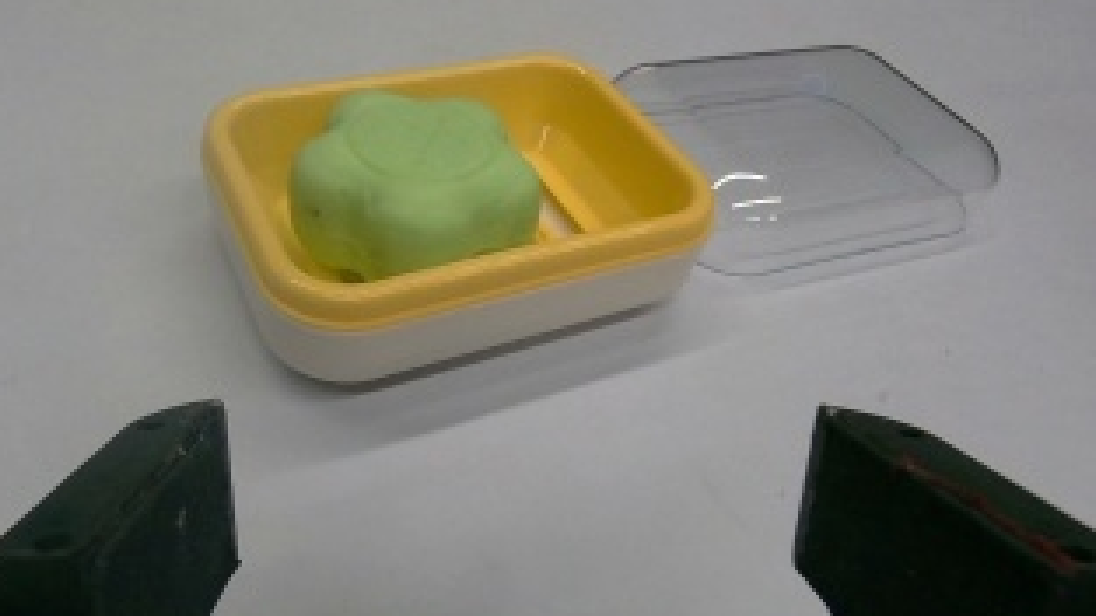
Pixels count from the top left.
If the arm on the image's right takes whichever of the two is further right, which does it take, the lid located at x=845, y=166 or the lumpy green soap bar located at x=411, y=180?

the lid

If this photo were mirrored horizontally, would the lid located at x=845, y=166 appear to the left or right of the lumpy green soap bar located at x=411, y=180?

left

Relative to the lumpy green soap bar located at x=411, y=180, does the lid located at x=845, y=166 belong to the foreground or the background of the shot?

the background

